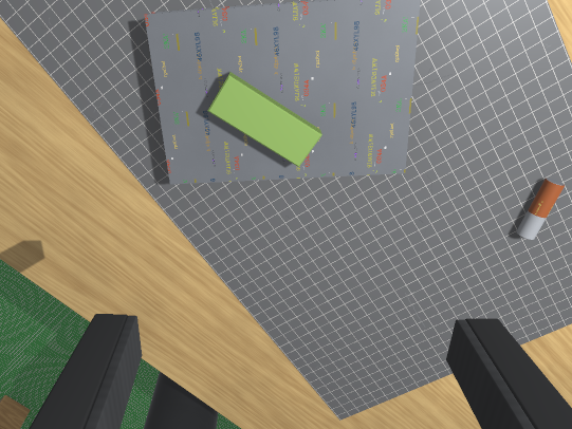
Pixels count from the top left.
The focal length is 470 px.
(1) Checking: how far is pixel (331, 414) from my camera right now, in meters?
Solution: Around 0.513 m.
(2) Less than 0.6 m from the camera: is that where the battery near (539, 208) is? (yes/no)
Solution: Yes.
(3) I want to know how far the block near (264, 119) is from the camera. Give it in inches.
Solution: Around 12.8 in.
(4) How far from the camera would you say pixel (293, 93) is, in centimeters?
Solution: Around 33.4 cm.
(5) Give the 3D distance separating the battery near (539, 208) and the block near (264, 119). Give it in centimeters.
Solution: Around 23.5 cm.
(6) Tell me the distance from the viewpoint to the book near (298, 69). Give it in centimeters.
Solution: Around 32.6 cm.
